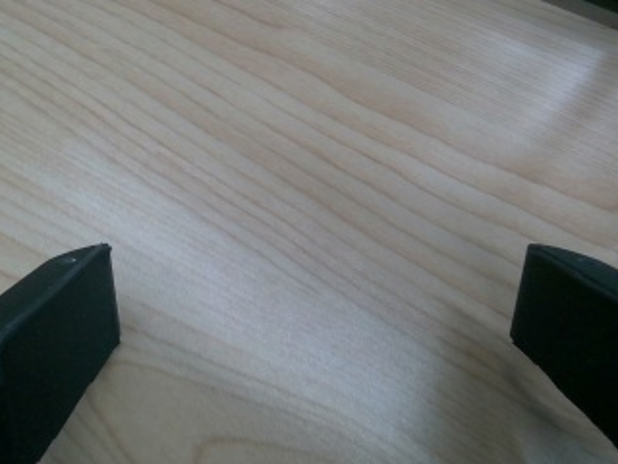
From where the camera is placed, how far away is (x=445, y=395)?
0.099 meters

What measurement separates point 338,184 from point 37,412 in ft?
0.298

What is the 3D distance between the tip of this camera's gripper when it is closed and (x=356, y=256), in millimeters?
12

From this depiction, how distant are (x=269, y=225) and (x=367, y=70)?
0.241ft

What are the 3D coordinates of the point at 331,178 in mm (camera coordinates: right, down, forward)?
(6, -16, 125)

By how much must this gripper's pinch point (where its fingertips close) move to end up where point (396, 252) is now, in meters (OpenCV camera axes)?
(0.023, -0.001, 0.003)

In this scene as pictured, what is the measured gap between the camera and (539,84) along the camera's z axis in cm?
16.0

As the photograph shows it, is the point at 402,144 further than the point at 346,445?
Yes

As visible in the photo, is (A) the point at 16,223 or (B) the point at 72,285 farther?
(A) the point at 16,223

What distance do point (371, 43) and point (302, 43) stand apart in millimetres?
27

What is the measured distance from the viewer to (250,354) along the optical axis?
0.096 metres

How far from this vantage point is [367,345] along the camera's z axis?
102 millimetres

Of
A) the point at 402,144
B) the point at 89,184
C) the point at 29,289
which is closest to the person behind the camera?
the point at 29,289

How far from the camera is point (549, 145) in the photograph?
0.474 feet

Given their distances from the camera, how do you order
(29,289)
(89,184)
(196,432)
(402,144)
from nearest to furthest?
(29,289) → (196,432) → (89,184) → (402,144)

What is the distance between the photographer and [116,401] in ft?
0.286

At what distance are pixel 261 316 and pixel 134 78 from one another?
0.296ft

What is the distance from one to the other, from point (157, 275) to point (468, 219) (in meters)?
0.088

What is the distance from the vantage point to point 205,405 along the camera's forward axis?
3.53 inches

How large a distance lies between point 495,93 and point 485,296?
8.0 cm

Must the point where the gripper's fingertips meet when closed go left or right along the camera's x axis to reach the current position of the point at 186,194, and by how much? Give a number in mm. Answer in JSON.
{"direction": "left", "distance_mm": 35}

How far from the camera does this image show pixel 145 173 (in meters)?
0.116

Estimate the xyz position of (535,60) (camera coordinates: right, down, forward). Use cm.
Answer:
(8.7, -6.6, 16.7)

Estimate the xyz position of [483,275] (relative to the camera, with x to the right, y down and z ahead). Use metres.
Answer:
(0.047, 0.012, 0.116)

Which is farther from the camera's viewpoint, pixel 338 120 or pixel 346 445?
pixel 338 120

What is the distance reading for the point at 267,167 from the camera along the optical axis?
12.3 centimetres

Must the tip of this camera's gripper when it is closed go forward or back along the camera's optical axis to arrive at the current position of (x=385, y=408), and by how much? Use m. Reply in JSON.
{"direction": "back", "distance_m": 0.017}
